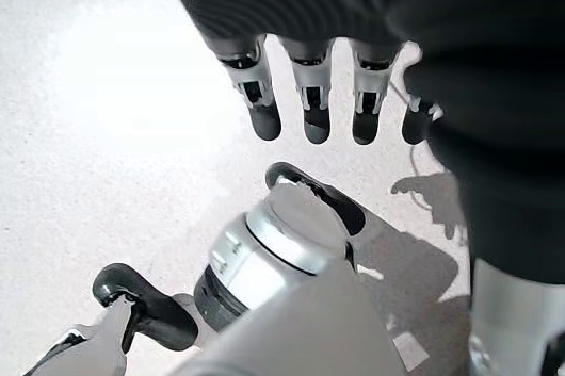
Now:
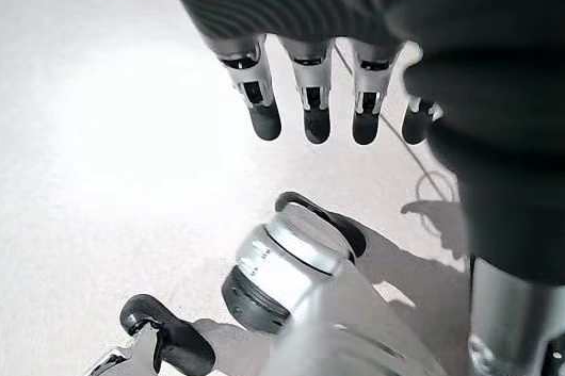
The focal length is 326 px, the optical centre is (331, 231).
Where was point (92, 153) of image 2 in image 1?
[60, 104]
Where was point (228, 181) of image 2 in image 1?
[214, 144]
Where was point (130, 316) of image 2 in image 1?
[103, 287]
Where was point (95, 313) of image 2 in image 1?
[67, 280]
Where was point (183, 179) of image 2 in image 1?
[164, 139]
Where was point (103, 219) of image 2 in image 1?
[75, 179]
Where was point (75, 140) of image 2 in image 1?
[41, 86]
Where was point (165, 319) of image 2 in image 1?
[143, 290]
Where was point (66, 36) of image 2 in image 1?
out of view
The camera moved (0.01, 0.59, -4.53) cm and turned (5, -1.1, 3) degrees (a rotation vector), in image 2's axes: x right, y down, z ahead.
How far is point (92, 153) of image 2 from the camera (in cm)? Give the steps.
Same point in image 1: (60, 104)
Lens distortion: too large to triangulate
Estimated depth ≈ 61.7 cm
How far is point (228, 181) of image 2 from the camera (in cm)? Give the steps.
Same point in image 1: (214, 144)
Lens distortion: small
With the camera's turn undone = (214, 144) rotated by (-5, 1.1, -3) degrees = (220, 180)
Shift in x = 220 − 228 = -8 px, too small to triangulate
Estimated depth ≈ 62.6 cm
